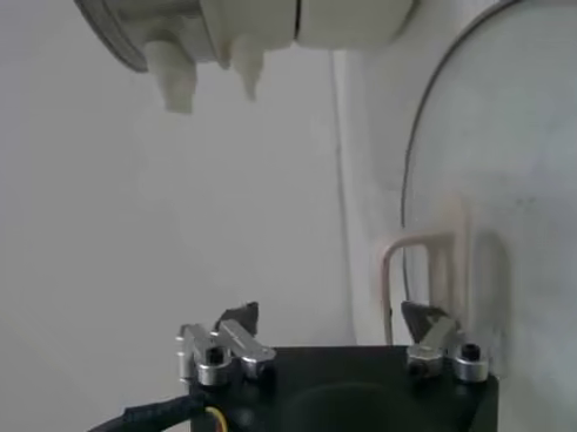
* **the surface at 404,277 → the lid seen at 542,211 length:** 20.0 cm
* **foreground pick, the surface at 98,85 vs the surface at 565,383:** the surface at 565,383
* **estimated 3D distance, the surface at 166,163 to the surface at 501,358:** 55.4 cm
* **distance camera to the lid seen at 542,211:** 17.2 cm
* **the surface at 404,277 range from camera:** 36.2 cm
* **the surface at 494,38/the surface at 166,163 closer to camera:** the surface at 494,38
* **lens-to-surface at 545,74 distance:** 15.9 cm
